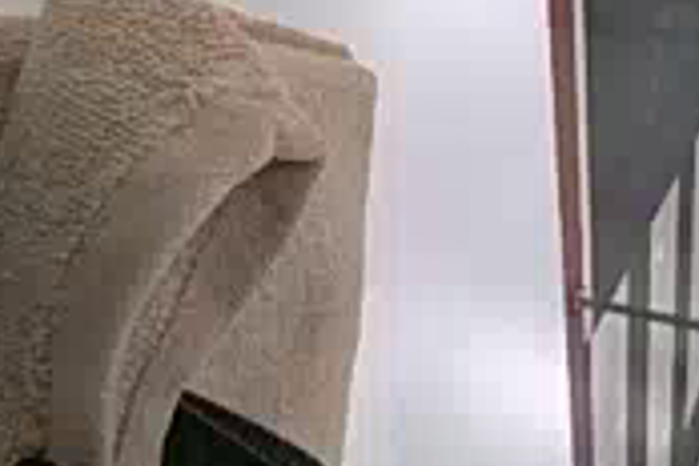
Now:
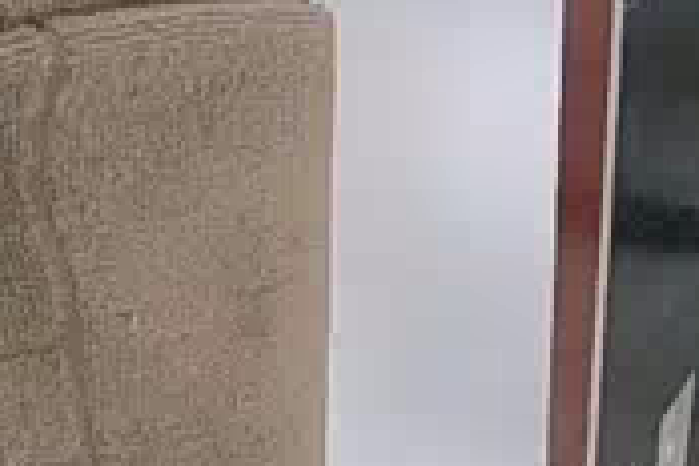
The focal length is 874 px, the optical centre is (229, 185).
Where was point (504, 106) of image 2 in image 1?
out of view
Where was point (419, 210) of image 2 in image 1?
out of view
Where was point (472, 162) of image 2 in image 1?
out of view
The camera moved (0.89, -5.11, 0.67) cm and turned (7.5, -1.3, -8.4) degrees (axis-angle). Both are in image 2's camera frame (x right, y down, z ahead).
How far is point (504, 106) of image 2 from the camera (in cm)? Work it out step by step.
Same point in image 1: out of view, so can't triangulate
Depth by eye: about 38.0 cm
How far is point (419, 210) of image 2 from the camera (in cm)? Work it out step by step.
Same point in image 1: out of view, so can't triangulate
Depth by eye: about 34.3 cm
